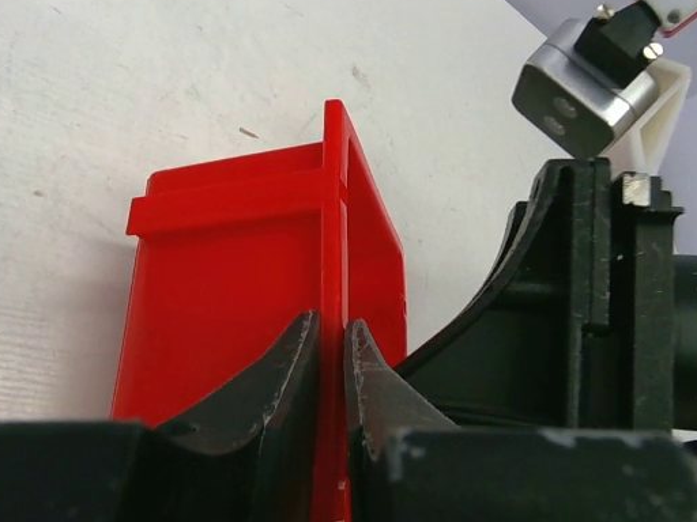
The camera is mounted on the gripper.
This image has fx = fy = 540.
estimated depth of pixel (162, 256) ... 17.1 centimetres.
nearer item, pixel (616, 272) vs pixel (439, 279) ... Pixel (616, 272).
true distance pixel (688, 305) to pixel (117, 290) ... 21.6 centimetres.
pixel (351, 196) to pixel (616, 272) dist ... 10.4 centimetres.
